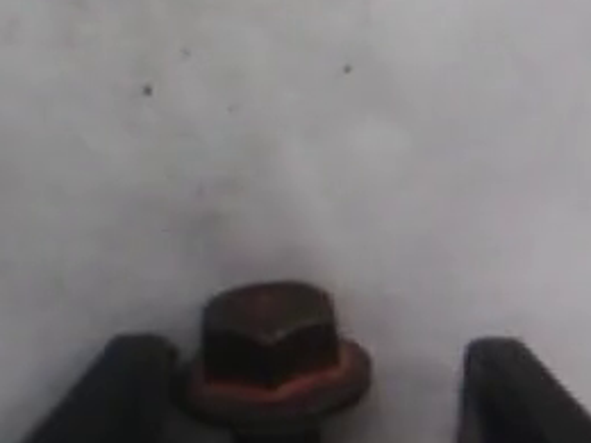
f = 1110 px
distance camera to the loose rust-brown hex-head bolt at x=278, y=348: 11.3 cm
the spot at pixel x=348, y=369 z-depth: 11.8 cm
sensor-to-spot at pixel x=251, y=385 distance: 11.5 cm
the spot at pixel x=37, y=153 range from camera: 11.7 cm
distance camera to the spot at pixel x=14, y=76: 11.5 cm
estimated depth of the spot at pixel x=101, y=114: 11.8 cm
